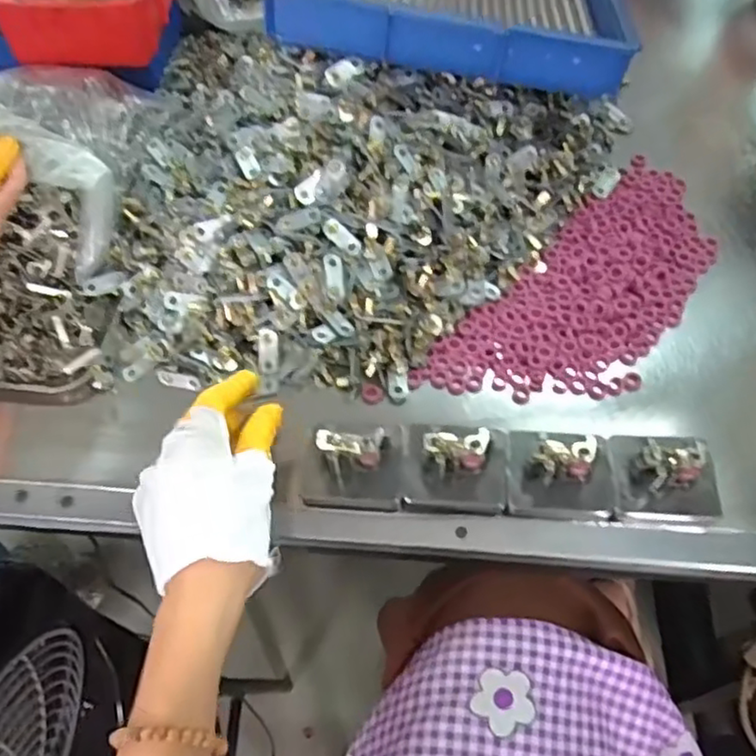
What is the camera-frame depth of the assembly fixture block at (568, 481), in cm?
41.8
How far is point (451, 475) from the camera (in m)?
0.401
